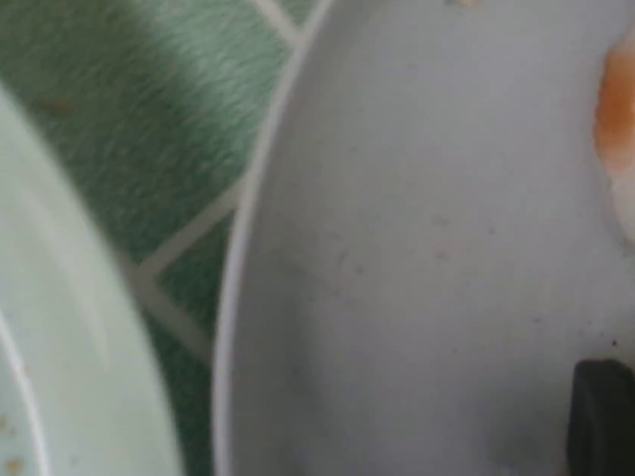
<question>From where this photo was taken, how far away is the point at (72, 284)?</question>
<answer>7.4cm</answer>
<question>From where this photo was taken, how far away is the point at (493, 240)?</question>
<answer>10.9cm</answer>
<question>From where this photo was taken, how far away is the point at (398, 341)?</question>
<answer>10.2cm</answer>
